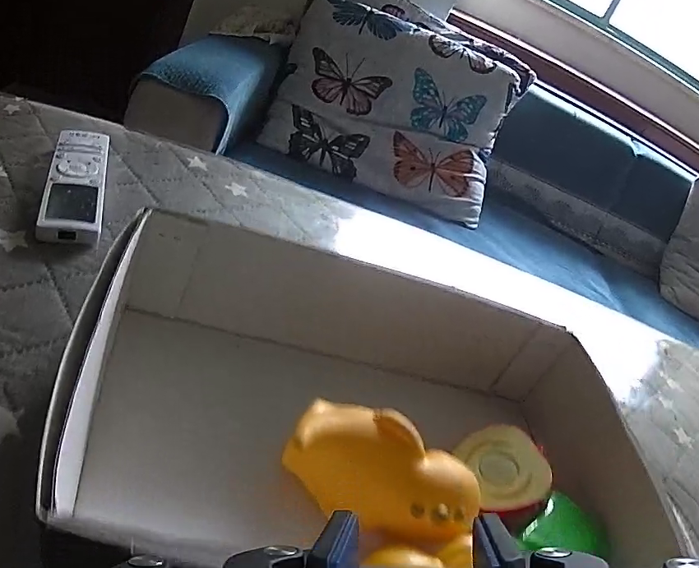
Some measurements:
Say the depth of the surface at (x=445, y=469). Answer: Roughly 26.1 cm.
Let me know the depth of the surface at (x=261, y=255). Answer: Roughly 32.8 cm.
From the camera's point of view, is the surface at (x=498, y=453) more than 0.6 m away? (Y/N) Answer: N.
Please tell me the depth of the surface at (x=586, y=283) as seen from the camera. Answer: Roughly 162.4 cm.
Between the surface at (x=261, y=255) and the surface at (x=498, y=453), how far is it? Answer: Roughly 16.6 cm.
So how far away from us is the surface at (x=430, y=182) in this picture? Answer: Roughly 156.8 cm.
